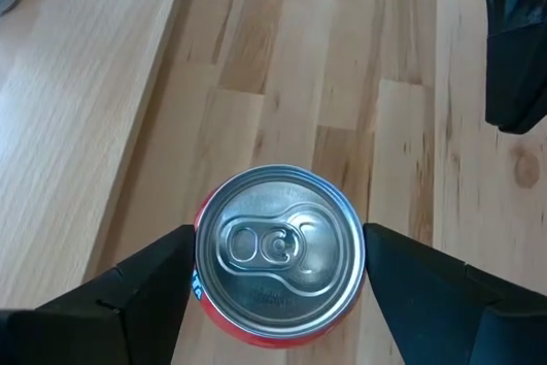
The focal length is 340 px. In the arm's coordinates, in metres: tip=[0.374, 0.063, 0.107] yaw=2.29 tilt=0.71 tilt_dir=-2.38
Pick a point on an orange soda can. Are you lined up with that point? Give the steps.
Orange soda can: at (279, 253)
Spot straight below the gripper: (282, 241)
Gap right in the picture ~ -0.001 m
Gap up in the picture ~ -0.004 m
Picture right, in the arm's axes = (cos(yaw), sin(yaw)) = (cos(2.29), sin(2.29)) = (-0.659, 0.752)
Picture up, in the arm's axes = (-sin(yaw), cos(yaw)) = (-0.752, -0.659)
Move = gap right * picture right + gap up * picture up = -0.001 * (-0.659, 0.752) + (-0.004) * (-0.752, -0.659) = (0.004, 0.002) m
Target = tip + move = (0.374, 0.063) + (0.004, 0.002) = (0.378, 0.065) m
Distance to move = sqrt(0.004**2 + 0.002**2) = 0.004 m
Lined up (within 0.02 m)? 0.004 < 0.02, so yes
